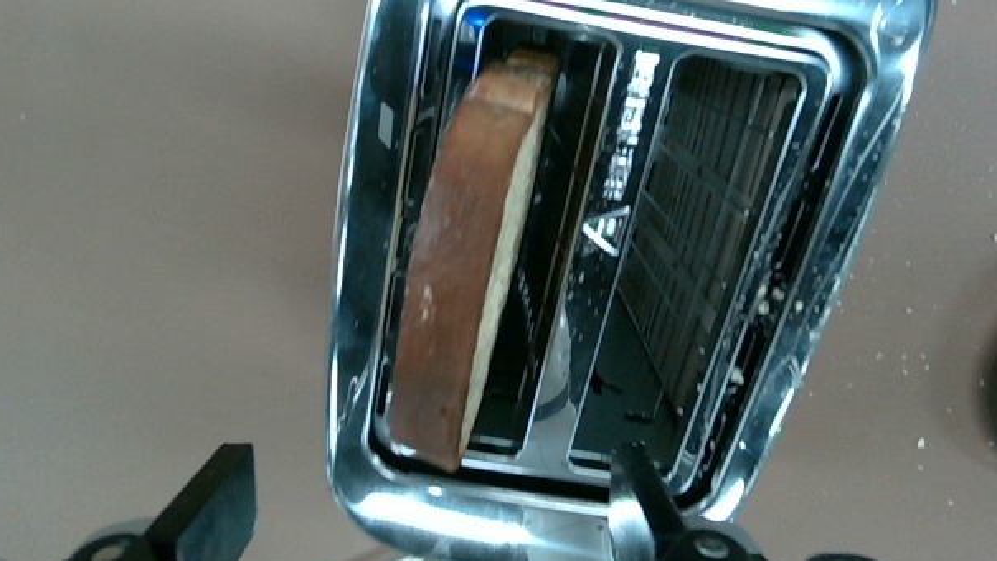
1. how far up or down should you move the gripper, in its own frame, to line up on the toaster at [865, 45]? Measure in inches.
The gripper should go 4.2 inches up.
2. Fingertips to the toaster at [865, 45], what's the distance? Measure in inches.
About 6.2 inches straight-line.
